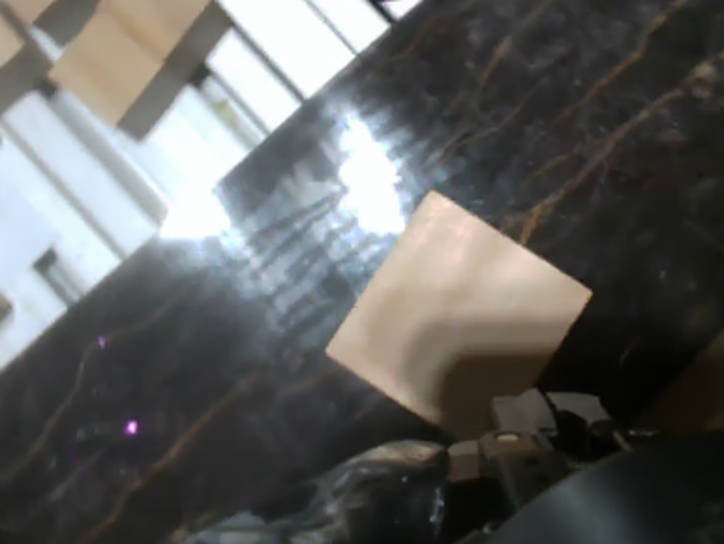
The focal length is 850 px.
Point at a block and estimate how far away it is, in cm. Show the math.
Location: (466, 310)
Endpoints: (403, 406), (511, 241)
Size in the image = √((511 - 403)² + (406 - 241)²) = 197 px
True size ≈ 5.9 cm
Distance = focal length · true size / size in the image = 850 · 5.9 / 197 = 25.5 cm
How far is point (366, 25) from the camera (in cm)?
32.4
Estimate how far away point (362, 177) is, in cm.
31.7
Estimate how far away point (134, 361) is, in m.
0.313
